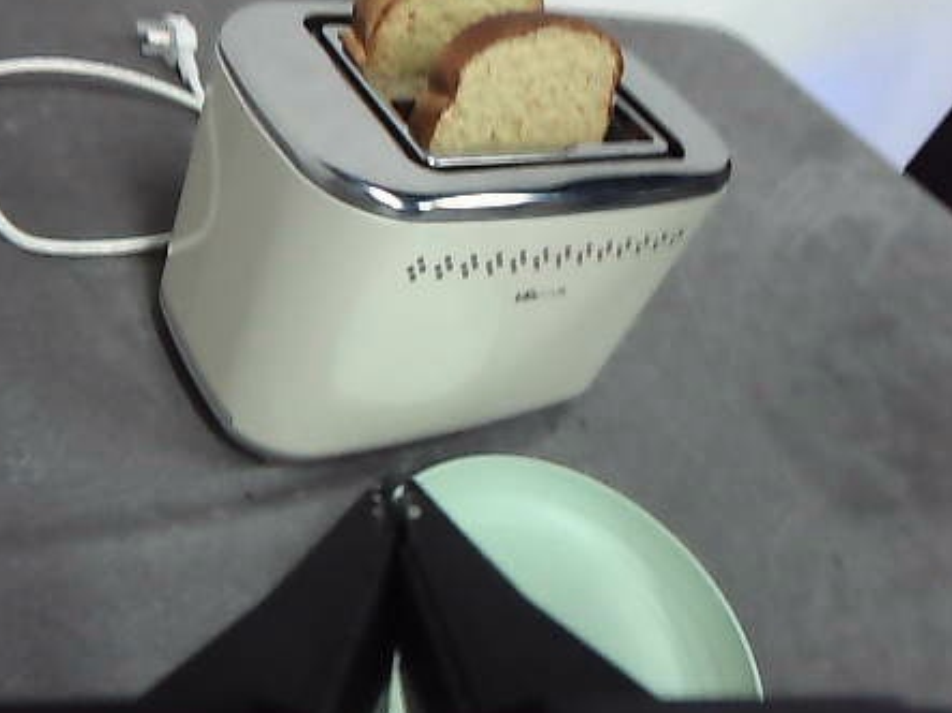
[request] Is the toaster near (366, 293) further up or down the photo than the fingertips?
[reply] up
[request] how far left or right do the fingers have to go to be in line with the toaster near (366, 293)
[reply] 1.1 cm to the left
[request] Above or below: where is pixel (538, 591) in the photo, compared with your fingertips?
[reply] below
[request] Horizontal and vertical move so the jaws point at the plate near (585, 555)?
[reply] 9.8 cm to the right and 21.8 cm down
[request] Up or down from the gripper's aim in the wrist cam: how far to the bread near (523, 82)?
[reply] 1.8 cm up
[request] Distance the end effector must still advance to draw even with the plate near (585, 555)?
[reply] 30.9 cm
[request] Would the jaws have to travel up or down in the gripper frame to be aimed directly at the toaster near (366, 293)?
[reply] down
